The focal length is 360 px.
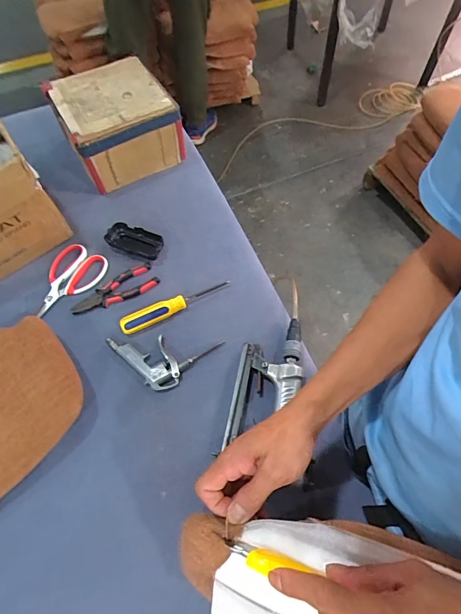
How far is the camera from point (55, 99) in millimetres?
750

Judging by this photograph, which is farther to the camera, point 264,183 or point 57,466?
point 264,183

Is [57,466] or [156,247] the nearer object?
[57,466]

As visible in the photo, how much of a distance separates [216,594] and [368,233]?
1.529 meters

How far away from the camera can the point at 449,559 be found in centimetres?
29.9

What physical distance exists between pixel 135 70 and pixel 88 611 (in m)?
0.945

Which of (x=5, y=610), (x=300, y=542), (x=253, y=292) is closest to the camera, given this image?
(x=300, y=542)

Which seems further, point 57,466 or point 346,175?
point 346,175

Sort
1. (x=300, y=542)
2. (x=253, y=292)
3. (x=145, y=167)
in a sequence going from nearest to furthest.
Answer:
(x=300, y=542) < (x=253, y=292) < (x=145, y=167)

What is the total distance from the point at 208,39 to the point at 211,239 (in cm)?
122.2

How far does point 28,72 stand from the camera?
2.219 meters

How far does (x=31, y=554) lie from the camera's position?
479 mm

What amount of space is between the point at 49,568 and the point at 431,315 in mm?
556

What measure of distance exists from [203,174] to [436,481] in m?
0.703

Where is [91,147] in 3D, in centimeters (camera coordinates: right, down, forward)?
(-26.1, -30.1, 68.2)

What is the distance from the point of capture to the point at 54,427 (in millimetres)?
497

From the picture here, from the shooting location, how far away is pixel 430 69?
1.876 m

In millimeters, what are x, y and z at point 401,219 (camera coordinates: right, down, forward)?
(764, -394, 1627)

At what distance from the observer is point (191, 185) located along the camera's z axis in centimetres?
78.4

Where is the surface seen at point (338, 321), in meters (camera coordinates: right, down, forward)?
(0.429, 0.056, 1.445)

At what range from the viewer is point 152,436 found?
54.3cm

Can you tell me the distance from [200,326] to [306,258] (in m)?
1.042

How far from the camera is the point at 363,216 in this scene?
163.4cm
